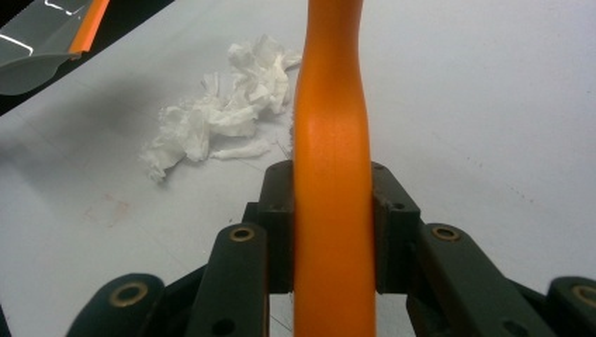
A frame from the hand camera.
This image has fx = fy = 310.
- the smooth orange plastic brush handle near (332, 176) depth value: 8.5 cm
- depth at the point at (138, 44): 51.2 cm
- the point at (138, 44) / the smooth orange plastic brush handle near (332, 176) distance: 55.2 cm
